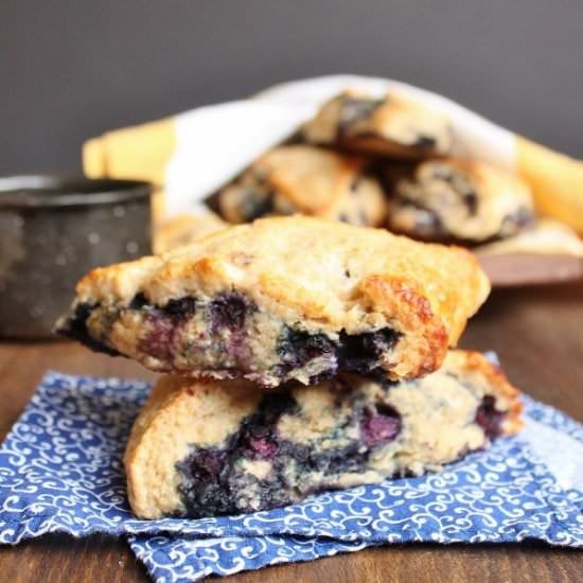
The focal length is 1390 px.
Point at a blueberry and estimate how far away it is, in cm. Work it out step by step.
Location: (365, 349)
Endpoints: (339, 361), (396, 334)
Span in pixels = sqrt((396 - 339)^2 + (361 - 334)^2) = 63 px
Real span: about 1.4 cm
Distance from the camera = focal length * real span / span in pixels = 1390 * 1.4 / 63 = 30.9 cm
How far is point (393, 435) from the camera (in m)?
0.331
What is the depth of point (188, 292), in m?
0.315
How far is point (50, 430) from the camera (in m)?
0.351
